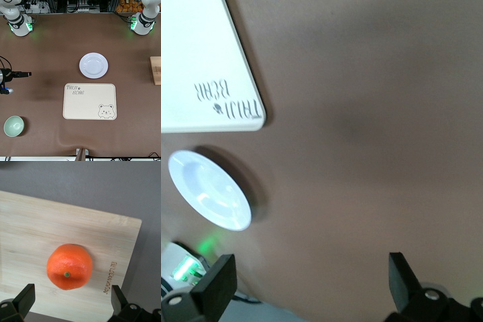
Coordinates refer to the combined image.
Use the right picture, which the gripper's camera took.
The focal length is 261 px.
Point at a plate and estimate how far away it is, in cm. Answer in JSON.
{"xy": [210, 190], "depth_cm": 61.6}
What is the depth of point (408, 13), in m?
0.259
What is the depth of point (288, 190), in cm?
50.0
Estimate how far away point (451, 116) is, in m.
0.298
